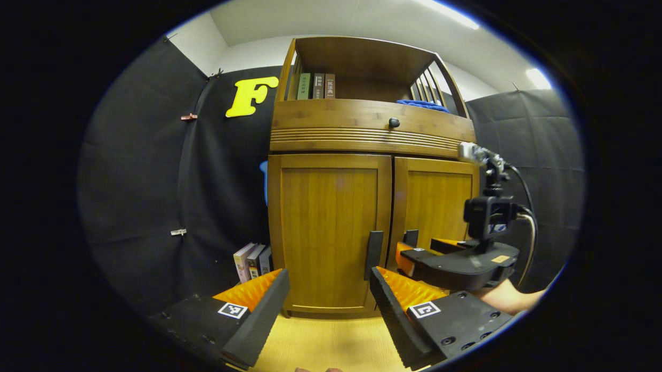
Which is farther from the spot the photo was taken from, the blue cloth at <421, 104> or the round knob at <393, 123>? the blue cloth
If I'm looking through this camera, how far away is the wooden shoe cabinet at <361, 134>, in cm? 37.1 centimeters
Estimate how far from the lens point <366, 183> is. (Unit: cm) 37.5 centimeters
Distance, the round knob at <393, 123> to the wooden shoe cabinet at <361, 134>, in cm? 8.3 centimeters
